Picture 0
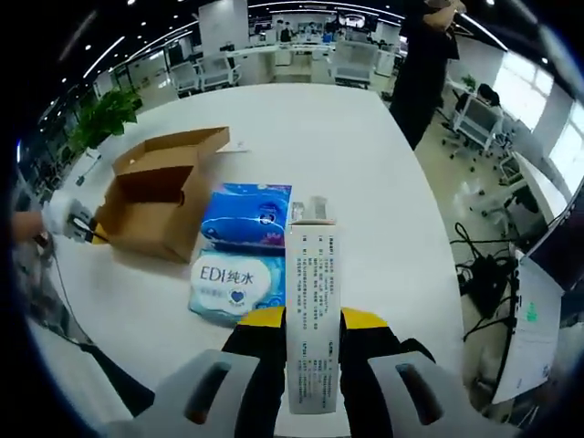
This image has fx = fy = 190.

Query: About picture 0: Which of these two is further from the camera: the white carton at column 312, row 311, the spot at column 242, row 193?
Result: the spot at column 242, row 193
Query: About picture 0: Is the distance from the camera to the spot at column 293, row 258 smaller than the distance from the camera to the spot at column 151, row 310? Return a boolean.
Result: true
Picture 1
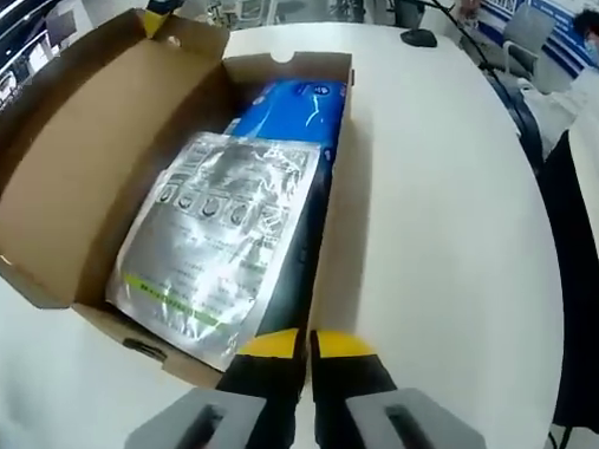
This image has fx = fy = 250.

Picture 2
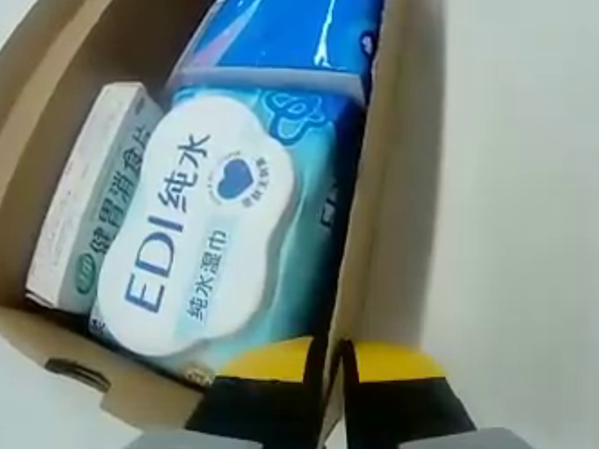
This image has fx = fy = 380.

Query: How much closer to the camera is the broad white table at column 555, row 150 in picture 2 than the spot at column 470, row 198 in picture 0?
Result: 1356 millimetres
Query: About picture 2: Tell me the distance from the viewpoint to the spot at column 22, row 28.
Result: 231 millimetres
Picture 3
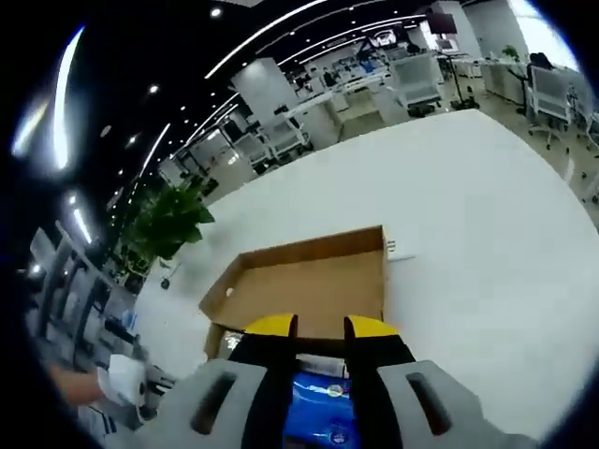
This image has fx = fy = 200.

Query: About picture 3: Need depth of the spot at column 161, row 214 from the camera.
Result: 491 millimetres
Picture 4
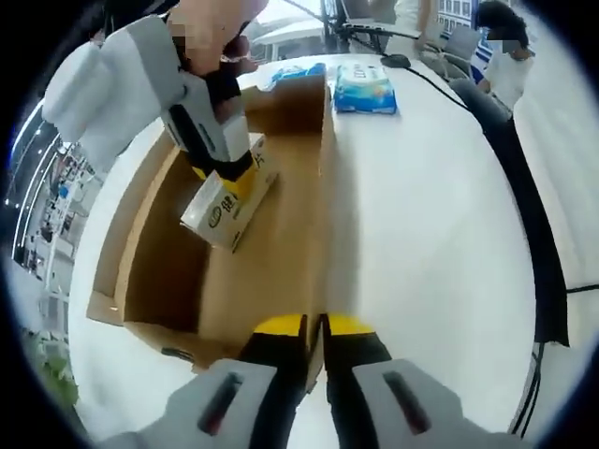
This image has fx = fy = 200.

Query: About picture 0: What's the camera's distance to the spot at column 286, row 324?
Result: 88 millimetres
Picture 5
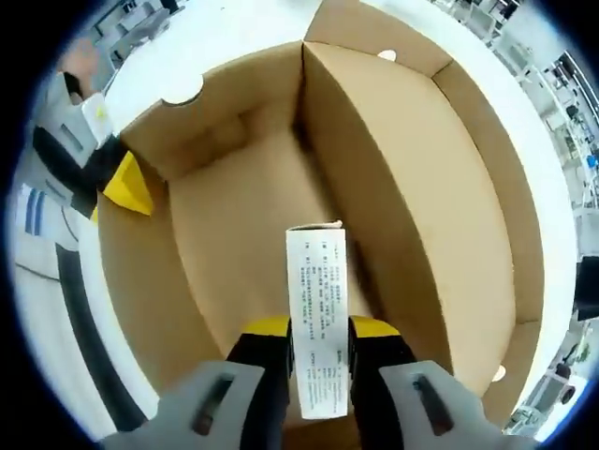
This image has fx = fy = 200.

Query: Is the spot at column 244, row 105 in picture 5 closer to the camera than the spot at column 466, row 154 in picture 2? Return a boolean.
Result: true
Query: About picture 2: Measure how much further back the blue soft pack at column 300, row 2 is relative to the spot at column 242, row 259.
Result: 37 millimetres
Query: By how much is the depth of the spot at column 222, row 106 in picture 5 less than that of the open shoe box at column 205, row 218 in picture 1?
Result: 60 millimetres
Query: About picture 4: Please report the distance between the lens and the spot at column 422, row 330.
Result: 137 millimetres
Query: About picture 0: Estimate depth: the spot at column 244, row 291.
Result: 211 millimetres
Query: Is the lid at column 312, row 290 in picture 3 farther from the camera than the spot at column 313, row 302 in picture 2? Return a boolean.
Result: true
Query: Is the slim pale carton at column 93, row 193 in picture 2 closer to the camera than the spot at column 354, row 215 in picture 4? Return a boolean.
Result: true
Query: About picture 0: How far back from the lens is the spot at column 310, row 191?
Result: 379 millimetres
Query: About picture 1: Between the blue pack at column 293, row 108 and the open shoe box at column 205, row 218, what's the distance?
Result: 124 millimetres
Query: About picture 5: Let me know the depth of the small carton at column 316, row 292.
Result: 89 millimetres
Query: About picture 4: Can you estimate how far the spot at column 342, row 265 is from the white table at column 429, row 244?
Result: 91 millimetres
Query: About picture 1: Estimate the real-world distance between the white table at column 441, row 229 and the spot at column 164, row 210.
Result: 231 millimetres
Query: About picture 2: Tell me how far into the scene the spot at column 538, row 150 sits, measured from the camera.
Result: 177 millimetres
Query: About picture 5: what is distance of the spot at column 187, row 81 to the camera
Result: 67 millimetres
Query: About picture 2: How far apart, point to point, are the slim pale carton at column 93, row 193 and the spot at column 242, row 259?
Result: 81 millimetres
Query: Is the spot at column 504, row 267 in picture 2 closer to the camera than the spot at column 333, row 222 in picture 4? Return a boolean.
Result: true
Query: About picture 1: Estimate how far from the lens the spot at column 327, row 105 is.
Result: 204 millimetres
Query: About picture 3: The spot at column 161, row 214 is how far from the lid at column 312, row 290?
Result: 546 millimetres
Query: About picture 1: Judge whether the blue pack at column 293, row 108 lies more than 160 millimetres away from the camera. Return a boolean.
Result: true
